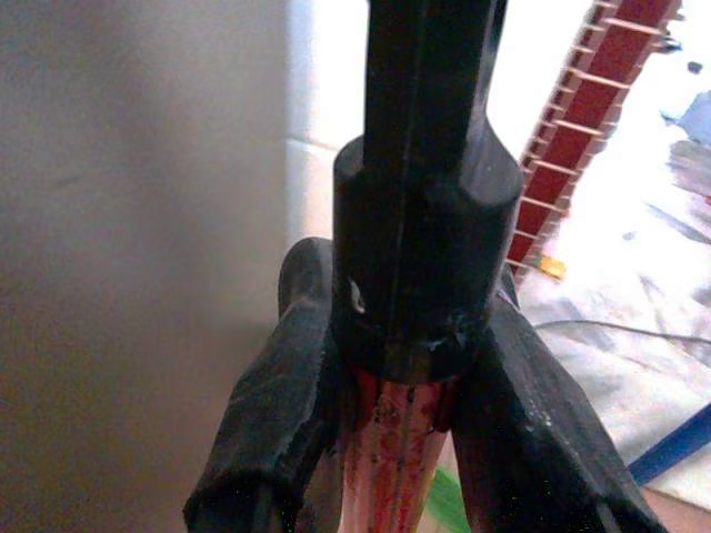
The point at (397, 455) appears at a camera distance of 81 millimetres.
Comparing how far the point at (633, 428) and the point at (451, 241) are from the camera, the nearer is the point at (451, 241).
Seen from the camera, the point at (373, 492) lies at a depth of 92 millimetres.
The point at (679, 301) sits 1096 millimetres from the camera.
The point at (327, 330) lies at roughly 71 millimetres from the camera.
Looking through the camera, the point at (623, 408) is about 883 millimetres away.
